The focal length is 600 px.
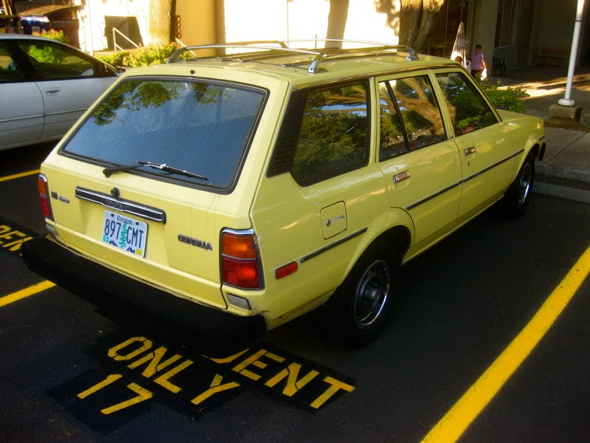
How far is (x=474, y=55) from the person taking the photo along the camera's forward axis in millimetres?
13664

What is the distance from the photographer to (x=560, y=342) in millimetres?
3910

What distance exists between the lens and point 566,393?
339 centimetres

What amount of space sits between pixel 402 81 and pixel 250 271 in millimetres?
1822

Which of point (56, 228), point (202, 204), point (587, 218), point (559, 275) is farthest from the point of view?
point (587, 218)

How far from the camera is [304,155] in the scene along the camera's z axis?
126 inches

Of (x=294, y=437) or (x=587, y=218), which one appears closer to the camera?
(x=294, y=437)

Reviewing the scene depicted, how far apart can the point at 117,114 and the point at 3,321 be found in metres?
1.64

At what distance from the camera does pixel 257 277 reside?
2887 millimetres

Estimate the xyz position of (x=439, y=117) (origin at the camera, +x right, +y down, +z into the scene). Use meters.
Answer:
(1.02, -0.73, 4.25)

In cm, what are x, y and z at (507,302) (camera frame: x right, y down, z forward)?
(156, 60, 443)

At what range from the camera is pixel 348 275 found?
3.45 metres

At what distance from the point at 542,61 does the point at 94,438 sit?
786 inches

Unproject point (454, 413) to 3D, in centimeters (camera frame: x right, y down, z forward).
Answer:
(86, 103, 324)

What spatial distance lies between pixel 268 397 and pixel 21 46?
5847 mm

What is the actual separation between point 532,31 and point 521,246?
16.3 metres

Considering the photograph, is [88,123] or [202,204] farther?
[88,123]

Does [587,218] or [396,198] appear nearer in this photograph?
[396,198]

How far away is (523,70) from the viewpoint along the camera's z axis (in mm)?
17984

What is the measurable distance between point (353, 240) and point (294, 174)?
0.56 m

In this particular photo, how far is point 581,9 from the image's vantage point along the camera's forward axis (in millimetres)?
8516

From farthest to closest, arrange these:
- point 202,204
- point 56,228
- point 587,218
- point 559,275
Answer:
point 587,218, point 559,275, point 56,228, point 202,204

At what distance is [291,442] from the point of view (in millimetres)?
3014
